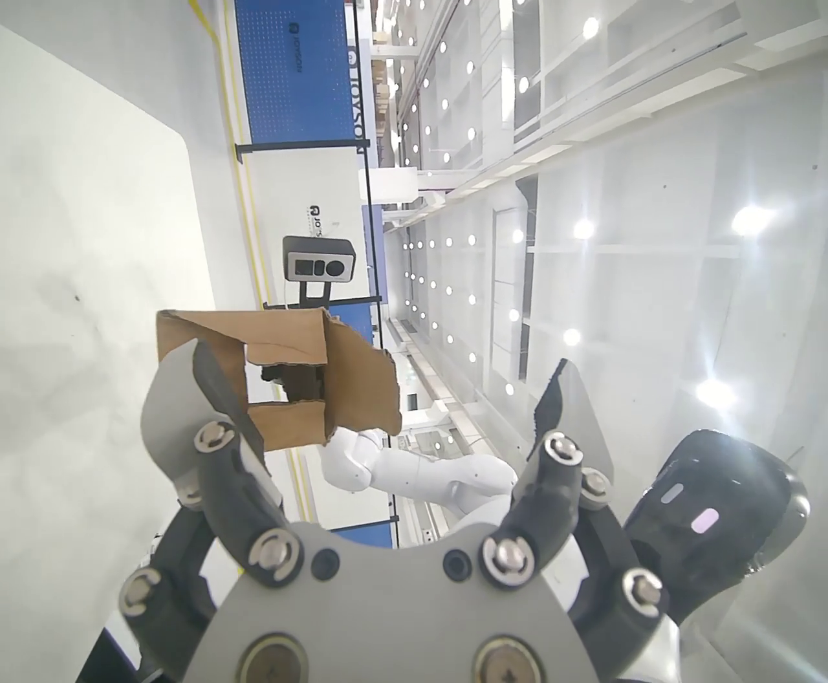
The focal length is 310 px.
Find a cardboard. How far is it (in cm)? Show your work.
Position in the image: (337, 380)
Opposite edges: (278, 310), (280, 449)
Span in pixels = sqrt((280 - 278)^2 + (449 - 310)^2) = 139 px
Real span ≈ 7.7 cm
Distance = focal length * real span / span in pixels = 310 * 7.7 / 139 = 17.2 cm
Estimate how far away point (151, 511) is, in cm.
41.7
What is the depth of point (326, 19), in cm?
241.2
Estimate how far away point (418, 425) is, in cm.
703.2
